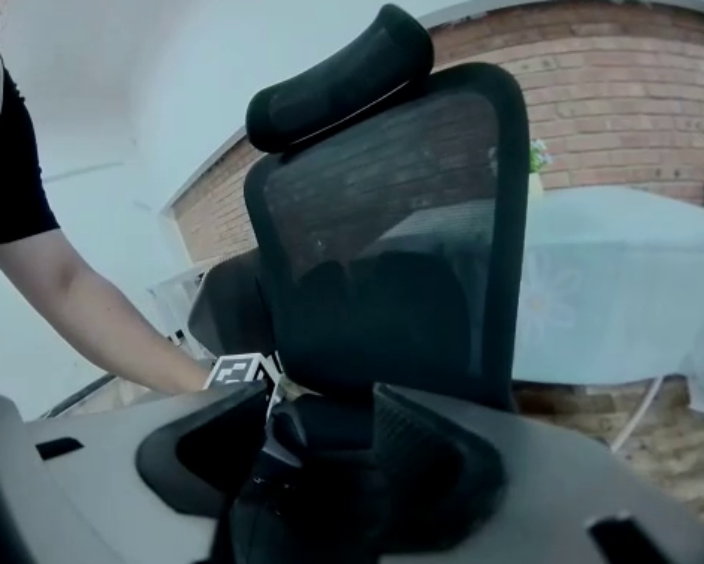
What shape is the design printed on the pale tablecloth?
A flower with long petals
Does the camera see the spot at pixel (384,437) from a shorter distance than the spot at pixel (444,350)? Reply YES or NO.
YES.
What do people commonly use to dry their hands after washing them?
A towel
What depth would a depth sensor at the camera report for the chair at (390,229)? In centimetres, please. Round it. Digits only.
31
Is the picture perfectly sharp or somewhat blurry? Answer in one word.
Blurry
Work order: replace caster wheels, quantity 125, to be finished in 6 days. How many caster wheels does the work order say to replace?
125 caster wheels
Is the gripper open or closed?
The gripper is open, with a gap between its two fingers.
